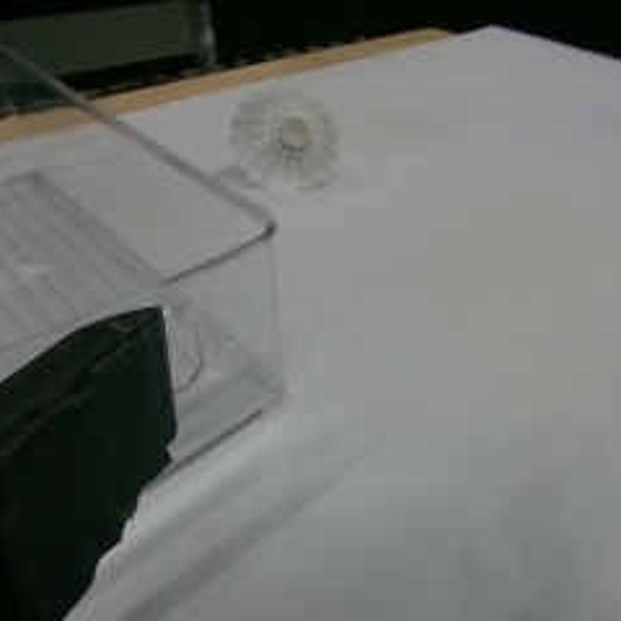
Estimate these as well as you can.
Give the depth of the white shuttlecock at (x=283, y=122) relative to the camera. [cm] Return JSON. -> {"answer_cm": 33.7}
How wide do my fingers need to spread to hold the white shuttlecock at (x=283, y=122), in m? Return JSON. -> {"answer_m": 0.063}
